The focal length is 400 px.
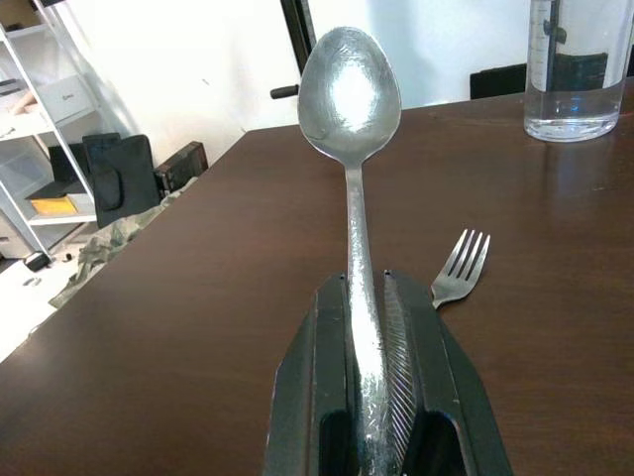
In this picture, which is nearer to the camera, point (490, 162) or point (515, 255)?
point (515, 255)

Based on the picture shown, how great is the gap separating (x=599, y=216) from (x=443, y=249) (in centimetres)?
9.9

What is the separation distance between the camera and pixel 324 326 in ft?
0.27

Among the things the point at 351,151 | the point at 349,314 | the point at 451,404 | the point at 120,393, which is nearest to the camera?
the point at 451,404

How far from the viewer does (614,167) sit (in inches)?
11.58

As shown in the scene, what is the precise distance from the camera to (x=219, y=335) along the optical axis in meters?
0.25

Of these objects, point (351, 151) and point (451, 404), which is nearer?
point (451, 404)

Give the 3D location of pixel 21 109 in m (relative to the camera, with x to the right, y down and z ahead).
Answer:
(-1.125, -0.466, 1.527)

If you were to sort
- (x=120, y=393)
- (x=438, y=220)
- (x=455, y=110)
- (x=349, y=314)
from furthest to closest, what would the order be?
(x=455, y=110), (x=438, y=220), (x=120, y=393), (x=349, y=314)

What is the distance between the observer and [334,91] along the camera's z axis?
0.15 meters

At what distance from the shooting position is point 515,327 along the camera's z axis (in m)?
0.20

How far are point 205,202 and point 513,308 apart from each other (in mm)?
321

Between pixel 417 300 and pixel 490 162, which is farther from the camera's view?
pixel 490 162

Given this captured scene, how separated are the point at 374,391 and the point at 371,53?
0.12 m

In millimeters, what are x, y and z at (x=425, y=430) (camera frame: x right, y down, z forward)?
(18, 32, 65)

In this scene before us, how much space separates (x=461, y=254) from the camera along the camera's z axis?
0.25 metres

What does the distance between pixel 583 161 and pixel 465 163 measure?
0.09m

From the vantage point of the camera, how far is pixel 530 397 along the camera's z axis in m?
0.17

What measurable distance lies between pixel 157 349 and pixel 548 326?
224 mm

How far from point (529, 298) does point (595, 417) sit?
0.07 m

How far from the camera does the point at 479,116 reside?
0.43 meters

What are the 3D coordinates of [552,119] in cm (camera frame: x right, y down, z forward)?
(20.1, -9.6, 34.3)

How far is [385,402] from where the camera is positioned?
7.3 cm
